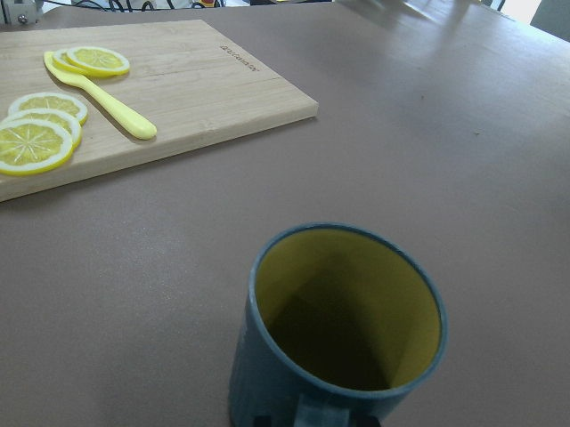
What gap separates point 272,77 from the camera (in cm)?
48.5

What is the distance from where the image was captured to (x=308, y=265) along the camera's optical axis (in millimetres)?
204

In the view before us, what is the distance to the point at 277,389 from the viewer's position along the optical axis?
0.154 meters

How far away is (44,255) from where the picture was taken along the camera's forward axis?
0.856ft

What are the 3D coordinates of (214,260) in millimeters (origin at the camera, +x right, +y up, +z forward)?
(-50, -31, 289)

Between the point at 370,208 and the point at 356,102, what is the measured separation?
0.680 feet

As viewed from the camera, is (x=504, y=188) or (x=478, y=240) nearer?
(x=478, y=240)

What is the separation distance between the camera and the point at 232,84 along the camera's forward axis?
452mm

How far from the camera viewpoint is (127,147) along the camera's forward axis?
331mm

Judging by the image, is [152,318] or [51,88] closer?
[152,318]

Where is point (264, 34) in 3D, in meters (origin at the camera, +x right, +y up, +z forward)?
(-0.031, 0.277, 0.630)

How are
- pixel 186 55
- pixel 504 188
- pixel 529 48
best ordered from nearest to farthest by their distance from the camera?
pixel 504 188 → pixel 186 55 → pixel 529 48

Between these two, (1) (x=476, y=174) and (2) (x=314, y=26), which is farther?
(2) (x=314, y=26)

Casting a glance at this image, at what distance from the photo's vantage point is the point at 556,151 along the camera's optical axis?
549 mm

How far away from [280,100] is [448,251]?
0.231 meters

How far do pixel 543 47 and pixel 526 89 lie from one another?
0.369 m

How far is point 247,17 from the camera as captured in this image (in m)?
0.666

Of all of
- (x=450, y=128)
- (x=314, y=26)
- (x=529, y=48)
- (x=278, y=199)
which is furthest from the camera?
(x=529, y=48)

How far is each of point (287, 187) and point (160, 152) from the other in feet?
0.367

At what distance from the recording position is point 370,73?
1.989ft

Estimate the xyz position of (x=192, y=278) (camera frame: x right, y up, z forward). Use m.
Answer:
(-0.061, -0.042, 0.273)

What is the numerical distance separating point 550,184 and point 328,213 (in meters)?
0.299

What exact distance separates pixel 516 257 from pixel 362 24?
0.575 m
